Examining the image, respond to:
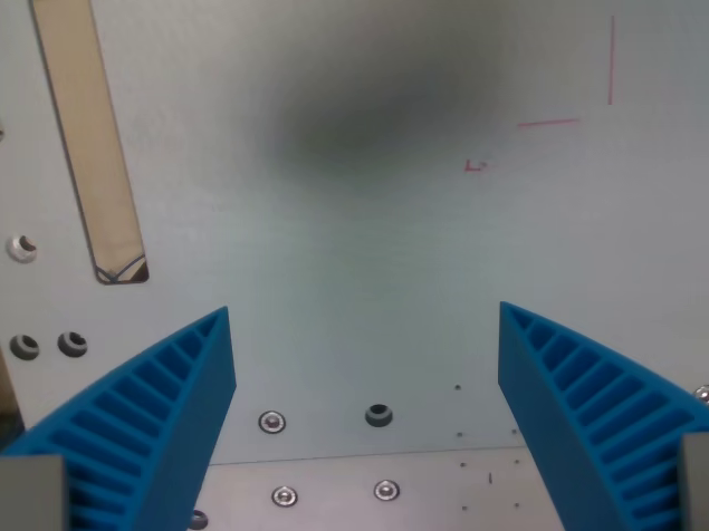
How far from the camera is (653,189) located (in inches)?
15.06

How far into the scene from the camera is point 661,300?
40.9 cm

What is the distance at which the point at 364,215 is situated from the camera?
0.388 meters

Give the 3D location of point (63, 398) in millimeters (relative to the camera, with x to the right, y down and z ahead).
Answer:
(-187, 86, 437)

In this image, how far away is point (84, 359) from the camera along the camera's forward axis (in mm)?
425

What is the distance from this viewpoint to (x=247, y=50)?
354 mm

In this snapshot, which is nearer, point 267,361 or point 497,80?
point 497,80

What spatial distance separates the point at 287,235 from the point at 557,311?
0.170 meters

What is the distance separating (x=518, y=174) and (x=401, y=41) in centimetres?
9.8

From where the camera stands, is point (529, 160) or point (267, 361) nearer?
point (529, 160)

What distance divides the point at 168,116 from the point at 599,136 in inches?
9.23

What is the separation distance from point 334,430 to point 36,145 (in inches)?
9.72

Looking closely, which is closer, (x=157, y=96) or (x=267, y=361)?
(x=157, y=96)

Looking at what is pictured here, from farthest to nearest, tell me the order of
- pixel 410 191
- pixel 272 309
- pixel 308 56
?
pixel 272 309
pixel 410 191
pixel 308 56

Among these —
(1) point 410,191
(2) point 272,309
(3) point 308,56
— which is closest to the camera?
(3) point 308,56

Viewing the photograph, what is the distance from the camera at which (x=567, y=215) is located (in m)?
0.388

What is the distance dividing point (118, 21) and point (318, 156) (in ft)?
0.399

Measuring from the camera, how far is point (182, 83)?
361mm

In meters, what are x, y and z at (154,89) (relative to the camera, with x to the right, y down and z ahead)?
(-0.106, -0.093, 0.362)

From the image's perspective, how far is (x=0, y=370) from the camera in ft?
1.431

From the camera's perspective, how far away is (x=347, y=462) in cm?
45.1

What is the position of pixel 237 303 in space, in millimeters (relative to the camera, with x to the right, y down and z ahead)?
(-71, 23, 409)

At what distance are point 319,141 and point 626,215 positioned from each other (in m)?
0.180
